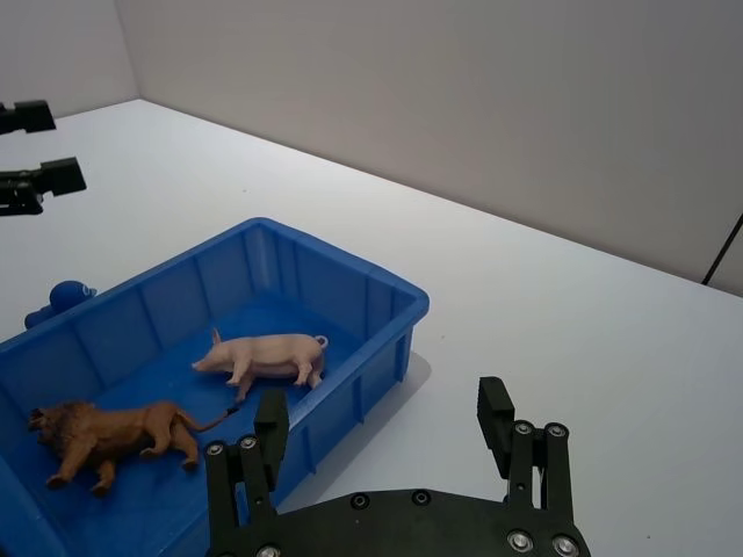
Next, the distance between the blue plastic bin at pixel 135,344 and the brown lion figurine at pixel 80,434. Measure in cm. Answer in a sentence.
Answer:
Measured point to point, the blue plastic bin at pixel 135,344 and the brown lion figurine at pixel 80,434 are 8.3 centimeters apart.
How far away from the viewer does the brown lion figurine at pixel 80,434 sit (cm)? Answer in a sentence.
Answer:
The distance between the lens and the brown lion figurine at pixel 80,434 is 25.9 centimeters.
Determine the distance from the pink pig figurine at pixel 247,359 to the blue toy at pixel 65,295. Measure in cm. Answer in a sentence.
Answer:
The actual distance between the pink pig figurine at pixel 247,359 and the blue toy at pixel 65,295 is close to 16.1 centimeters.
